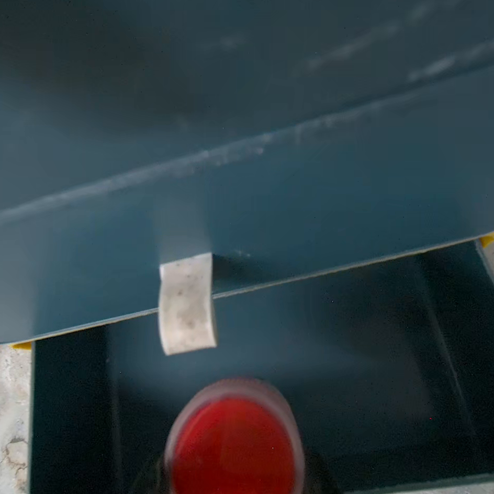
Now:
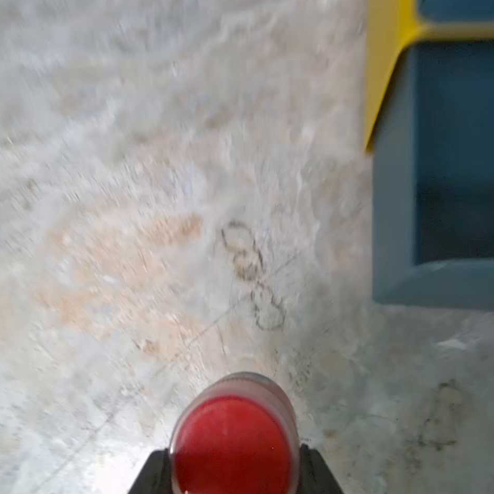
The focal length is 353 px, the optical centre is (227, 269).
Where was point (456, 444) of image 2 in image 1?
out of view
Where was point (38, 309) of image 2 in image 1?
out of view
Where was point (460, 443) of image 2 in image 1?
out of view
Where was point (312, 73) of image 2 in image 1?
hidden
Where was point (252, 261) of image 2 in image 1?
hidden
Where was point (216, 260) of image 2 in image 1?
[2, 477]
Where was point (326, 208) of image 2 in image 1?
hidden
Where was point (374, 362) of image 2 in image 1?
out of view
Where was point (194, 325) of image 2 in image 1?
out of view
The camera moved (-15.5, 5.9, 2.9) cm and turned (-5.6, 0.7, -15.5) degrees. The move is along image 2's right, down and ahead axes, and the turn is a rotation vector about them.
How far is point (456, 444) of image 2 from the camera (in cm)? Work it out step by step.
In image 1: out of view, so can't triangulate
Estimated depth: about 15.0 cm
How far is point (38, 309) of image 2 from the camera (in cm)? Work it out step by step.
In image 1: out of view, so can't triangulate
Estimated depth: about 19.7 cm
